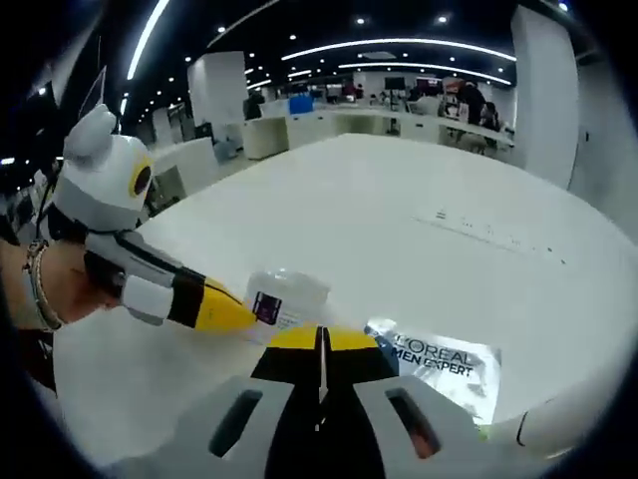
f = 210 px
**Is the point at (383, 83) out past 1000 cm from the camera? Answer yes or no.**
no

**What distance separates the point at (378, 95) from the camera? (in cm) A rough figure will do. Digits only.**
428

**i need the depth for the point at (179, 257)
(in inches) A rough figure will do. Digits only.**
9

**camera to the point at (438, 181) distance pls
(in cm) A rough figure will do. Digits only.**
38

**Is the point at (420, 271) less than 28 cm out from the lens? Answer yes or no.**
yes

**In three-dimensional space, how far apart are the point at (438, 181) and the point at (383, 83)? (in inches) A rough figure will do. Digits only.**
209

